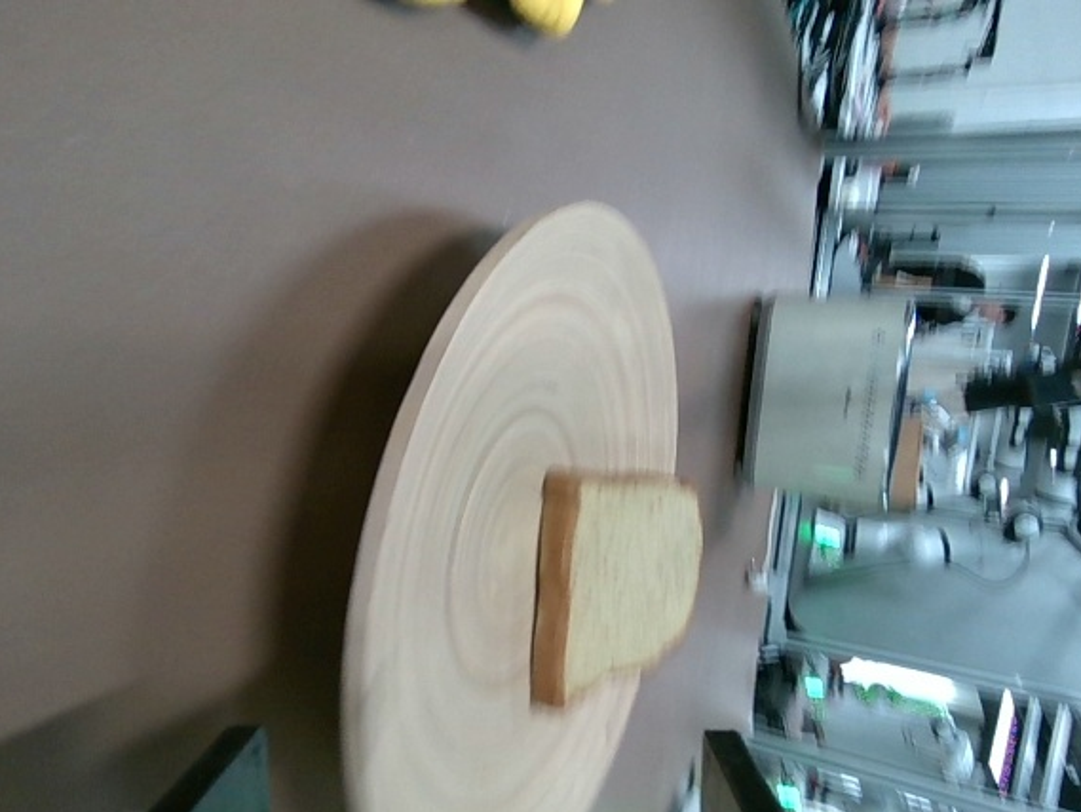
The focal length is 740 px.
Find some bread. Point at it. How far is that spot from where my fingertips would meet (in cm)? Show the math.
Where the fingertips would meet: at (487, 743), depth ≈ 16.4 cm
Bread: at (618, 565), depth ≈ 37.6 cm
Ahead = object depth − fingertip depth = 37.6 − 16.4 = 21.2 cm
Right of the fingertips ≈ 5.3 cm
Down from the fingertips ≈ -1.1 cm
Straight-line distance = √(ahead² + right² + down²) = √(21.2² + 5.3² + (-1.1)²) = 21.9 cm
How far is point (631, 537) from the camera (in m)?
0.385
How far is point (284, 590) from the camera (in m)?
0.212
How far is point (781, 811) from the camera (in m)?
0.119
